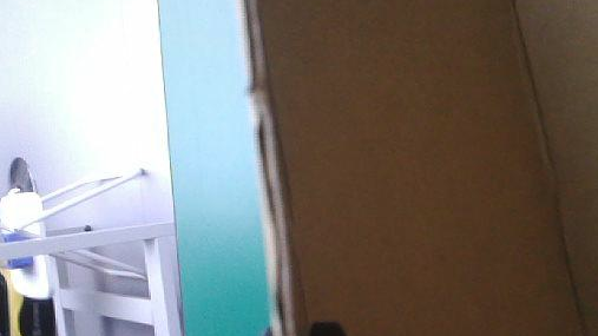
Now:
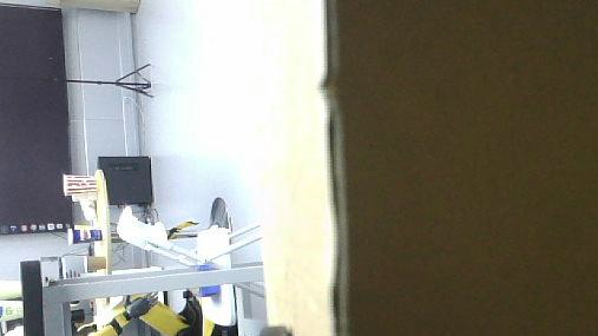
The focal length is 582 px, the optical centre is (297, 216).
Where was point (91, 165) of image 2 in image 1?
out of view
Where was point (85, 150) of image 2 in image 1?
out of view
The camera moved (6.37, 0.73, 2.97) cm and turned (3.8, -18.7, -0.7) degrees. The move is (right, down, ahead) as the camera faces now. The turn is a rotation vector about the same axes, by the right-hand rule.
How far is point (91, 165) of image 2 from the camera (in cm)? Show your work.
Match in image 1: out of view, so can't triangulate
Depth by eye ≈ 442.1 cm
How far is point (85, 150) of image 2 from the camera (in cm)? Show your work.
Match in image 1: out of view, so can't triangulate
Depth by eye ≈ 441.5 cm
